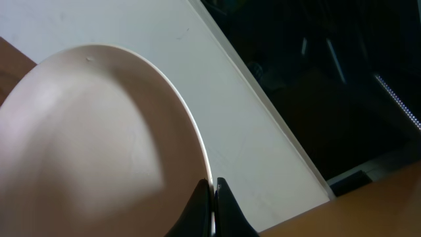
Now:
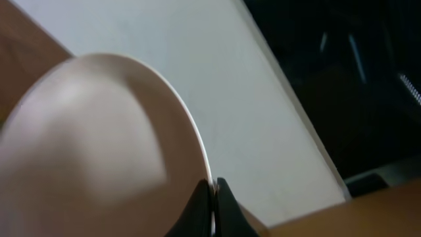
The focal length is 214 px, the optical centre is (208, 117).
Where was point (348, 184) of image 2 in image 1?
[331, 185]
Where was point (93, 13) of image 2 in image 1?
[73, 43]
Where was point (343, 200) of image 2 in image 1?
[327, 200]
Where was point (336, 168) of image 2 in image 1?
[317, 170]
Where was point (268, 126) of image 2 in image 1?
[249, 136]
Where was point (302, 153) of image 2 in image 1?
[283, 158]
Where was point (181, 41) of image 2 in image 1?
[159, 64]
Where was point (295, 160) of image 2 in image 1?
[277, 165]
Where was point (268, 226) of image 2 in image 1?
[259, 231]
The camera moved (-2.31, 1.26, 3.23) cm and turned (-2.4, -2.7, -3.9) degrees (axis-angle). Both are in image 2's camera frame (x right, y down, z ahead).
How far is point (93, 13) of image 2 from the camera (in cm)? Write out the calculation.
In image 1: (73, 43)
Lens distortion: small
Without the rotation = (73, 43) rotated by (2.4, 2.7, 3.9) degrees = (90, 26)
Shift in y = 26 − 13 = 13 px
Pixels from centre = 26 − 117 = -91 px
Depth = (focal length × move down − pixels from centre × move ahead) ÷ shift = (214 × 1.26 − (-91) × 3.23) ÷ 13 = (269.64 − (-293.93)) ÷ 13 = 563.57 ÷ 13 = 43.4 cm
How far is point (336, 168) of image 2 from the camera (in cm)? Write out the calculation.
In image 1: (317, 170)
Lens distortion: small
Without the rotation = (317, 170) rotated by (2.4, 2.7, 3.9) degrees = (325, 169)
Shift in x = 325 − 336 = -11 px
Pixels from centre = 325 − 208 = 117 px
Depth = (focal length × move right − pixels from centre × move ahead) ÷ shift = (214 × (-2.31) − 117 × 3.23) ÷ (-11) = (-494.34 − 377.91) ÷ (-11) = -872.25 ÷ (-11) = 79.3 cm
